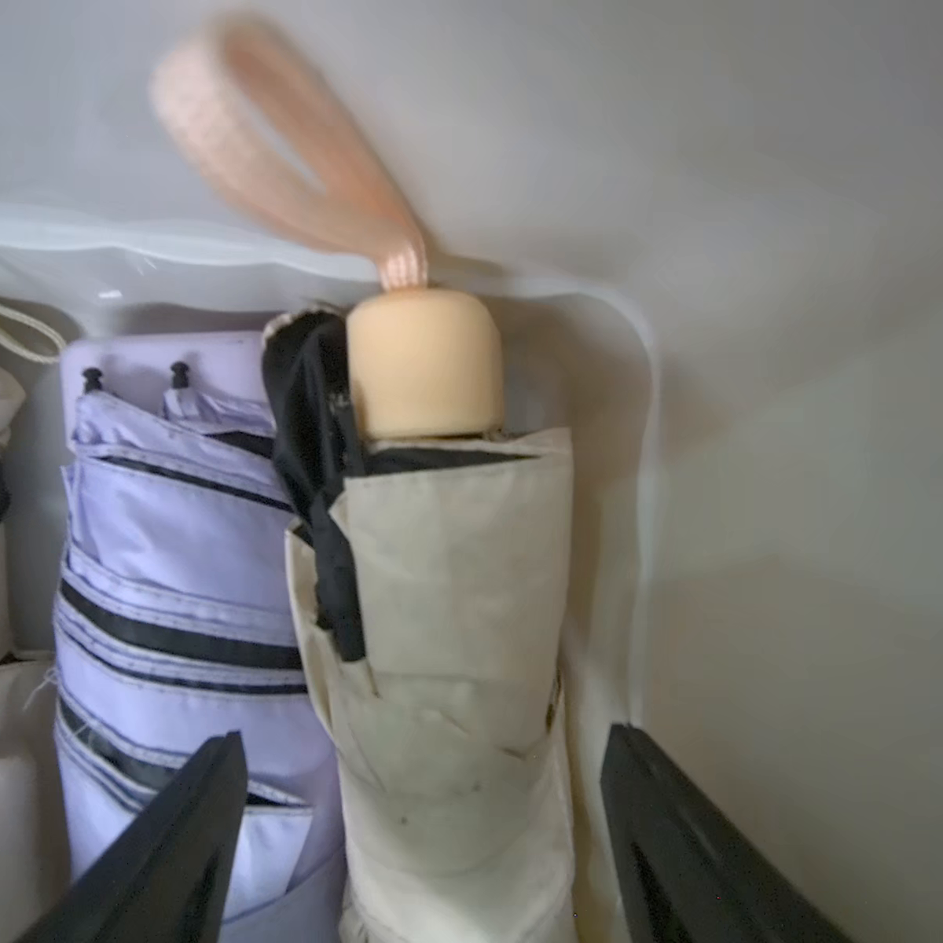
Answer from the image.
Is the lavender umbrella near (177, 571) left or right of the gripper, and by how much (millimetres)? 51 millimetres left
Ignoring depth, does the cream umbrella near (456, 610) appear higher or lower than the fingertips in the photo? Higher
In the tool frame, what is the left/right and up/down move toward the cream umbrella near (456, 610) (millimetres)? 6 millimetres right, then 24 millimetres up
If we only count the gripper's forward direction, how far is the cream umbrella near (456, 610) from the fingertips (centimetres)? About 1.0 centimetres
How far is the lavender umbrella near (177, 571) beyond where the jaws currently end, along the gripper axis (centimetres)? About 2.5 centimetres
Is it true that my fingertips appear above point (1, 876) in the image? Yes
